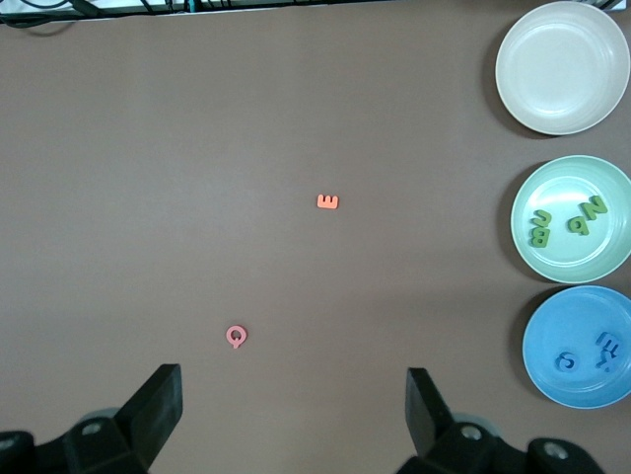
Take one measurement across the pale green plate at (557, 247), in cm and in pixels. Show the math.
Actual size ≈ 19.6 cm
Edge pixels: (570, 156), (570, 282)
Apparent size = 282 - 156 = 126 px
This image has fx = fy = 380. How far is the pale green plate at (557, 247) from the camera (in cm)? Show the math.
Distance from the camera = focal length · actual size / apparent size = 380 · 19.6 / 126 = 59.1 cm
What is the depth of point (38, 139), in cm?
64.0
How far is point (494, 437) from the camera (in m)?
0.104
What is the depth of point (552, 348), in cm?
61.6
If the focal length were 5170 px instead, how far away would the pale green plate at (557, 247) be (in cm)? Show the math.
Distance from the camera = focal length · actual size / apparent size = 5170 · 19.6 / 126 = 804.2 cm
